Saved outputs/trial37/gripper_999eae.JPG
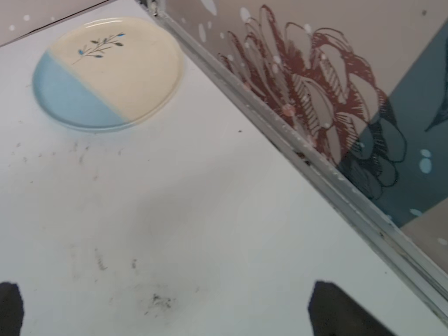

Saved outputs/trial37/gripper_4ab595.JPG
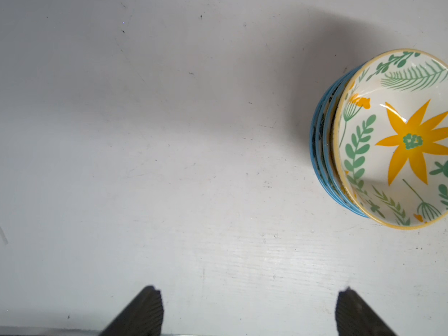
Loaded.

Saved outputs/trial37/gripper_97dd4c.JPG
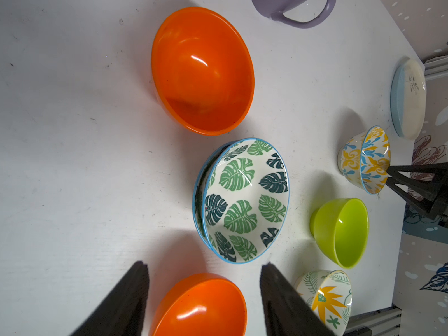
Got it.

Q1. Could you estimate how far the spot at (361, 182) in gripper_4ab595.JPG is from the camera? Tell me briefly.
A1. Its depth is about 200mm.

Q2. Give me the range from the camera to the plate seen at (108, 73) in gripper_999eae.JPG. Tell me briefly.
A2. About 367mm.

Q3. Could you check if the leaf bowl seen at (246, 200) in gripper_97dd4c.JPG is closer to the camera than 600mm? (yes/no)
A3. yes

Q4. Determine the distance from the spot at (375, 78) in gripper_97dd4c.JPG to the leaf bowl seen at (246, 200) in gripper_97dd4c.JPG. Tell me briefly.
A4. approx 479mm

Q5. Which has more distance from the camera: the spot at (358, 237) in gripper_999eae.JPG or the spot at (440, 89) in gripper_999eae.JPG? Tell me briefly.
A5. the spot at (358, 237) in gripper_999eae.JPG

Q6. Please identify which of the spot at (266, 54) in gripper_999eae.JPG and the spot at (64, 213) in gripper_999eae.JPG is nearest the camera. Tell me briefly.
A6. The nearer one is the spot at (64, 213) in gripper_999eae.JPG.

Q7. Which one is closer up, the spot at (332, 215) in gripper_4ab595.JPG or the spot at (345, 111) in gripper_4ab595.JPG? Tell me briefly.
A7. That's the spot at (345, 111) in gripper_4ab595.JPG.

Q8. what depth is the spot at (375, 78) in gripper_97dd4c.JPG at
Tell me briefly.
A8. Its depth is about 490mm.

